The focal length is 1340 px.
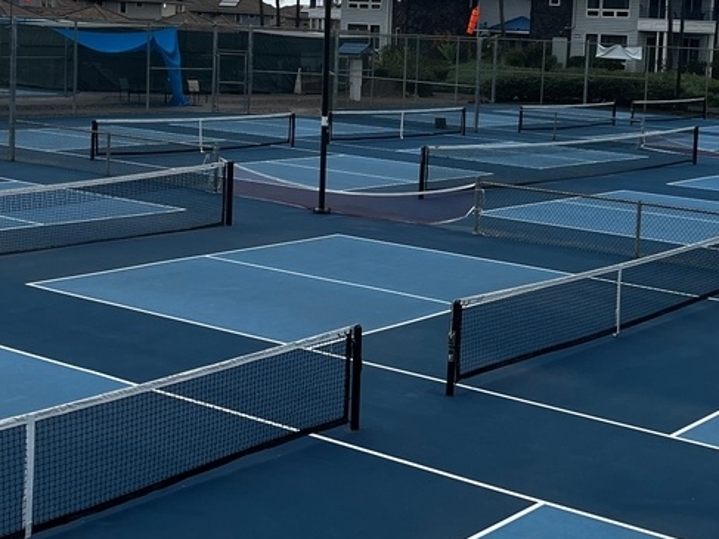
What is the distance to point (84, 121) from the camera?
3791 centimetres

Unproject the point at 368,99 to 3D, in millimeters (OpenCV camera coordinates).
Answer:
(339, -6391, 50073)

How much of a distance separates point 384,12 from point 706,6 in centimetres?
1937

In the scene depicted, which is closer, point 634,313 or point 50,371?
point 50,371

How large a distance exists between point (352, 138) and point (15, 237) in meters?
17.3

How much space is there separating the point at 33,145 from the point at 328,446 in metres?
22.4

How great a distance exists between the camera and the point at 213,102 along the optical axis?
4172cm

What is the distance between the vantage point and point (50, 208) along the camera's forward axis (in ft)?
72.6

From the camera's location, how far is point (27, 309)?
14914mm

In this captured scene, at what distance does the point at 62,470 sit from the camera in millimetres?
9792

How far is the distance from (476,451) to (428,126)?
30.1 meters

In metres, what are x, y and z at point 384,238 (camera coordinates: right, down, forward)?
(0.39, -0.48, 20.49)

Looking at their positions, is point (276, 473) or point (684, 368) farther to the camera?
point (684, 368)

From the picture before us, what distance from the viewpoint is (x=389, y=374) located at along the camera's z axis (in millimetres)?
12705

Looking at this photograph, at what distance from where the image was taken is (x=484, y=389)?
40.0 ft

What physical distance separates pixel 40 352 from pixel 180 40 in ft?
124

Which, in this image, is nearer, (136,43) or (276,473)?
(276,473)

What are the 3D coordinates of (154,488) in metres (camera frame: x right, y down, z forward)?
(-1.41, 1.50, 9.50)

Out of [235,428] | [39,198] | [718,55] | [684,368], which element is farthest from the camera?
[718,55]

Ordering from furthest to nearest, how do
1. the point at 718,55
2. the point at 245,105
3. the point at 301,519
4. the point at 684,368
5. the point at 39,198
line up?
the point at 718,55 > the point at 245,105 > the point at 39,198 > the point at 684,368 > the point at 301,519

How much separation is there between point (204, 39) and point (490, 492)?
146ft

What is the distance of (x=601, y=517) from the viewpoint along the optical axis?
9286 mm

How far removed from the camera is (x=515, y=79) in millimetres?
53897
